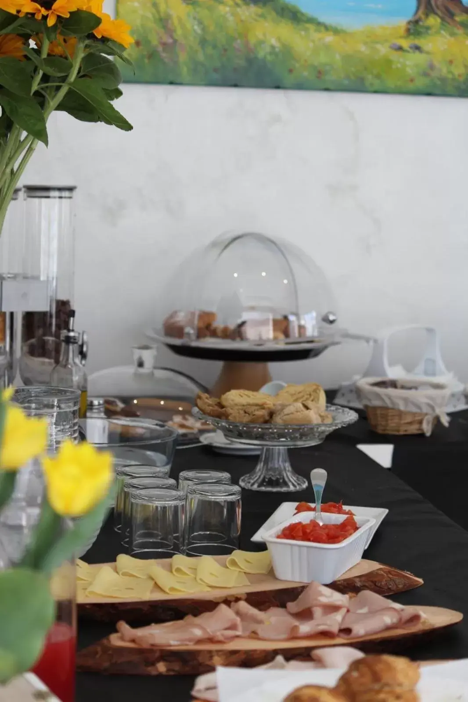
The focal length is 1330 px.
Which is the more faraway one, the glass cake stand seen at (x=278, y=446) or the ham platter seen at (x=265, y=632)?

glass cake stand

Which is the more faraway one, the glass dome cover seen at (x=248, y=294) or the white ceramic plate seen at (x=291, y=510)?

glass dome cover

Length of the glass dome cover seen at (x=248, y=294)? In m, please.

0.36

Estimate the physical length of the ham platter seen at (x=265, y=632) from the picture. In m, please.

0.44

